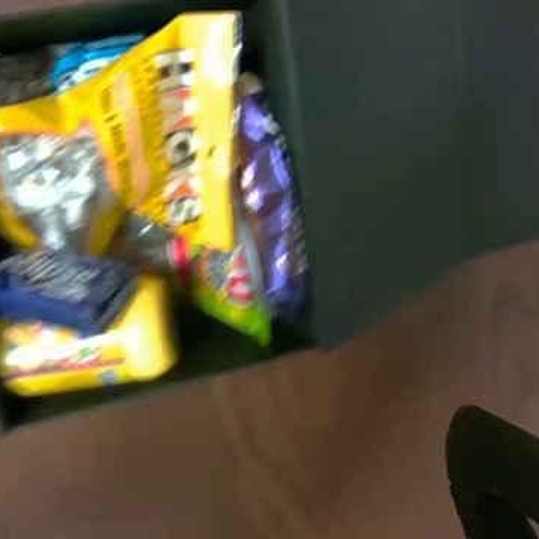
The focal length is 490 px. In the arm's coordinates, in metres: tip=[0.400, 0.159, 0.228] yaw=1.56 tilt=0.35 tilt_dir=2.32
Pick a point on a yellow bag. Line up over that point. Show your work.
Yellow bag: pixel (144, 114)
Going straight down, the gripper lands at: (125, 276)
Offset right in the picture: about 0.010 m
Offset up in the picture: about 0.079 m
Picture right, in the arm's axes = (cos(yaw), sin(yaw)) = (cos(1.56), sin(1.56)) = (0.011, 1.000)
Picture up, in the arm's axes = (-sin(yaw), cos(yaw)) = (-1.000, 0.011)
Move = offset right * picture right + offset up * picture up = 0.010 * (0.011, 1.000) + 0.079 * (-1.000, 0.011) = (-0.079, 0.011) m
Target = tip + move = (0.400, 0.159) + (-0.079, 0.011) = (0.321, 0.170) m
Length of the move = sqrt((-0.079)^2 + 0.011^2) = 0.080 m
Lined up already (within 0.02 m)? 0.080 >= 0.02, so no
